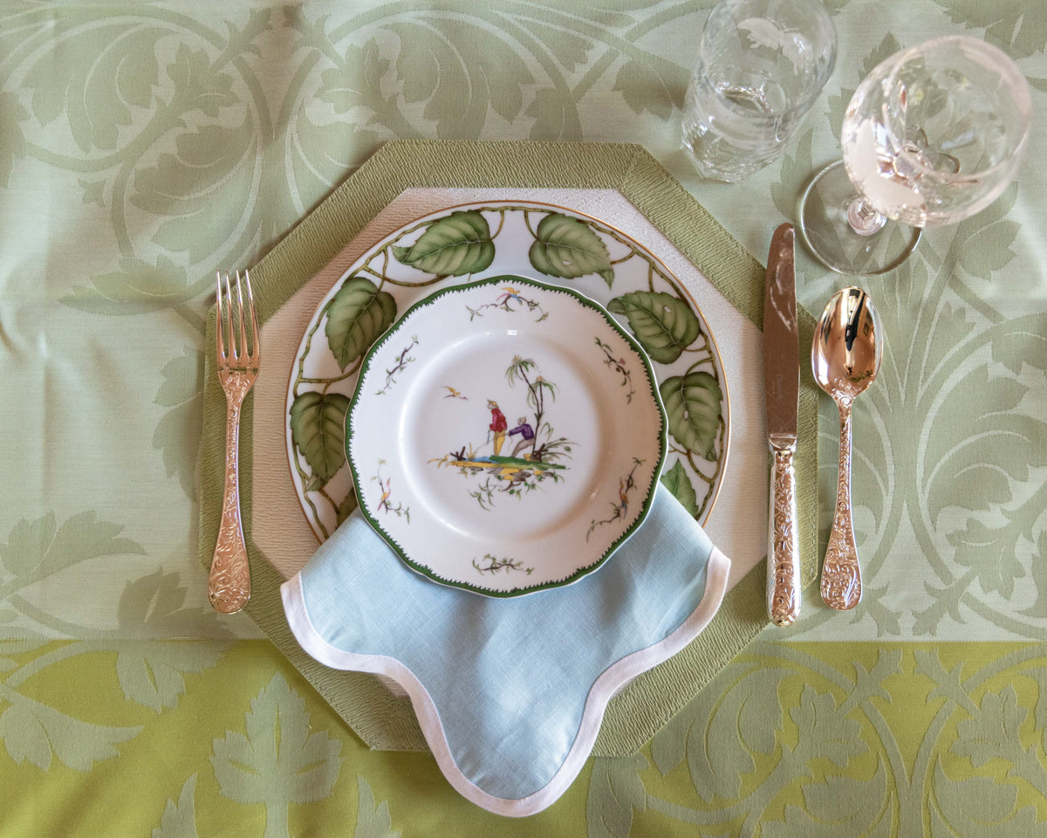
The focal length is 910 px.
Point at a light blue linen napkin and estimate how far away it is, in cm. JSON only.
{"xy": [508, 648], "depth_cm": 54.5}
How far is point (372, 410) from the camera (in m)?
0.547
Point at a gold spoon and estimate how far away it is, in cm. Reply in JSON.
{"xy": [845, 382], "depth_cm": 56.6}
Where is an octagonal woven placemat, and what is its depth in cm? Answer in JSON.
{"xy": [509, 174], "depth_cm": 58.8}
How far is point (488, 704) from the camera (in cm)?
53.6
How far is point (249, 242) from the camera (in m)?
0.592
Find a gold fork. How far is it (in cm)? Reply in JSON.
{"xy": [236, 389], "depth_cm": 56.9}
